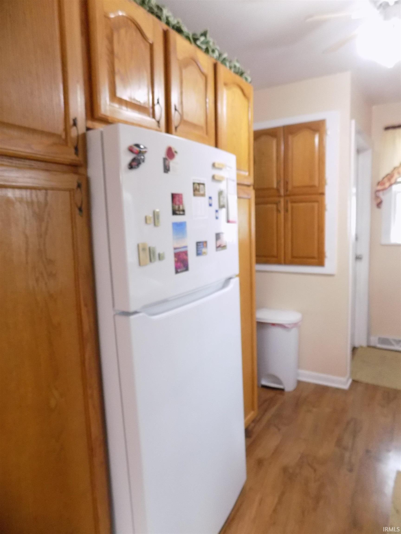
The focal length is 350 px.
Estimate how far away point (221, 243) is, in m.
1.50
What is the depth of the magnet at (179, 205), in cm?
122.8
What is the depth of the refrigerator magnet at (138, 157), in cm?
106.9
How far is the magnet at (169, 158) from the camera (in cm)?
118.3
